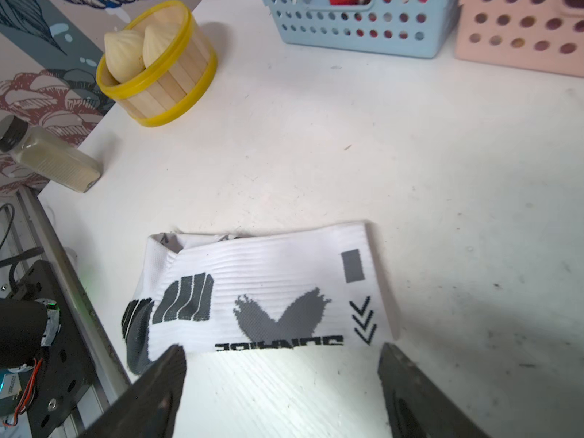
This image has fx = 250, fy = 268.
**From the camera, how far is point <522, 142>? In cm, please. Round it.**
19 centimetres.

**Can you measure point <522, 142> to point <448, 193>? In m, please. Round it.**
0.06 metres.

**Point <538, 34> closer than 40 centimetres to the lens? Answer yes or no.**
Yes.

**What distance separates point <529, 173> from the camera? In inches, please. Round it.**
7 inches.

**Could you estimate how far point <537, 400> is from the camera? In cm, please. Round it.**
14 centimetres.

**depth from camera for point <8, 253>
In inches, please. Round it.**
14 inches.

